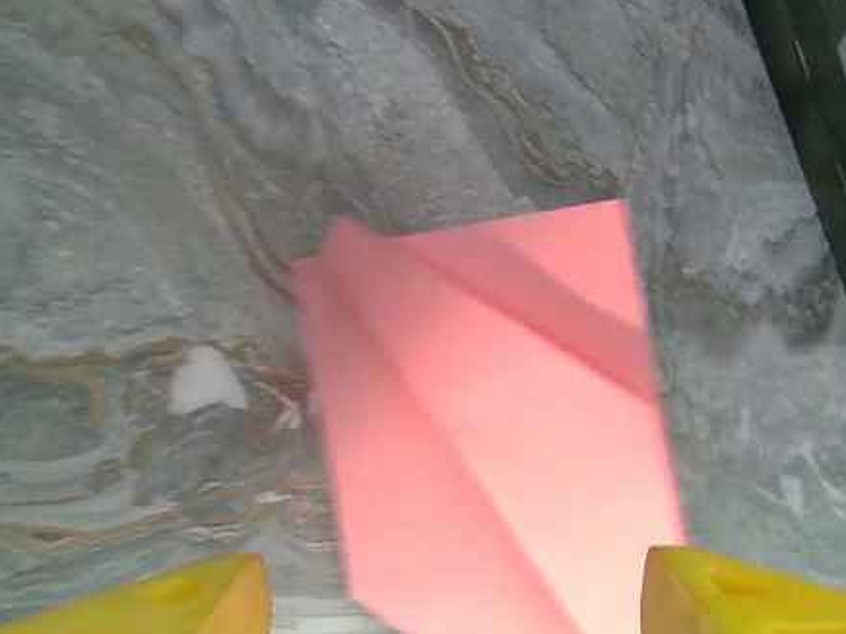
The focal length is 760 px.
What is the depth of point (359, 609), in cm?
22.9
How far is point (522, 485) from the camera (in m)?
0.205
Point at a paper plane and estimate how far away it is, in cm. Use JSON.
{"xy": [484, 377], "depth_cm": 20.2}
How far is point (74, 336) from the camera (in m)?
0.179
